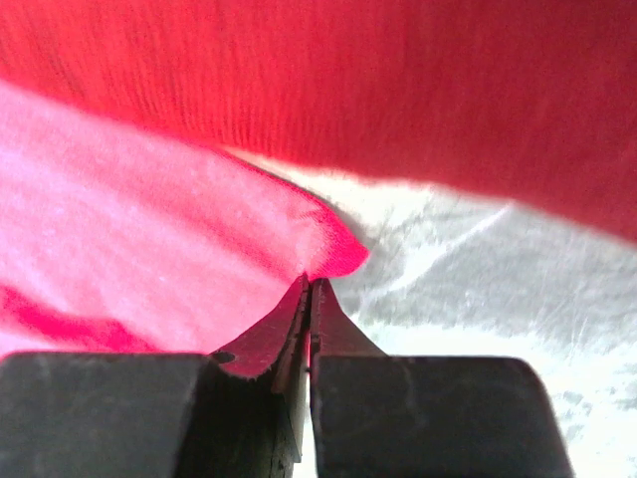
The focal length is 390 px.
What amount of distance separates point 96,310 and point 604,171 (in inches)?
7.88

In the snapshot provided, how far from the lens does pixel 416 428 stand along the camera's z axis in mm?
30

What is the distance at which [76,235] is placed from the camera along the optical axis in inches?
5.89

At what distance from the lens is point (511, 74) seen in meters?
0.115

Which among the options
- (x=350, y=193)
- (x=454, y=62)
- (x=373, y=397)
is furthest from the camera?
(x=350, y=193)

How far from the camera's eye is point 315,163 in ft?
0.431

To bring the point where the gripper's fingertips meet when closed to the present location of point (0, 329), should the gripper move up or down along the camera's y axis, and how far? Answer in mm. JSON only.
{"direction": "down", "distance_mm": 22}

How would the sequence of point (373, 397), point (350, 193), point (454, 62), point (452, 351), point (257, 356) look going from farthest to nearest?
point (452, 351), point (350, 193), point (454, 62), point (257, 356), point (373, 397)

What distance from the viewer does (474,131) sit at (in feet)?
0.404

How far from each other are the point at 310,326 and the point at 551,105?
9.8cm

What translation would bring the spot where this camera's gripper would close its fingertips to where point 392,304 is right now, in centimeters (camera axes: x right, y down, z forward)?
(3.1, 0.8, 0.5)

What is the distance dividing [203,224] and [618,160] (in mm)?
141

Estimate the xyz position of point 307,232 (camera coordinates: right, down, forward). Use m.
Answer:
(-0.007, -0.002, 0.141)

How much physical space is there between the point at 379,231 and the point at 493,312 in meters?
0.058

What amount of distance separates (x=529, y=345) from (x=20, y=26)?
211 millimetres

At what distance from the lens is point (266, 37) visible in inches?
4.56

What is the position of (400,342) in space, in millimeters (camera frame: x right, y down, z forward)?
(31, 44, 162)

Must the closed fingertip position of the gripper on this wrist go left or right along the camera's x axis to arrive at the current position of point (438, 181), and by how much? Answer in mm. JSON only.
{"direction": "right", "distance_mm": 43}

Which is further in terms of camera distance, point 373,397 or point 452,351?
point 452,351

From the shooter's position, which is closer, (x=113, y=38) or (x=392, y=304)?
(x=113, y=38)

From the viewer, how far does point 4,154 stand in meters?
0.135

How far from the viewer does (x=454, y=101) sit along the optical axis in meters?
0.120

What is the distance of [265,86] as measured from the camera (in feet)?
0.401

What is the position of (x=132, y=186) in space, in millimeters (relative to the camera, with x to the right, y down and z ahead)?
(-69, -18, 139)

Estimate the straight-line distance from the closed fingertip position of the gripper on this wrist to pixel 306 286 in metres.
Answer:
0.018

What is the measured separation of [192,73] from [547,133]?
4.46 inches

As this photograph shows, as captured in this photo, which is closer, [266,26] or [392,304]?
[266,26]
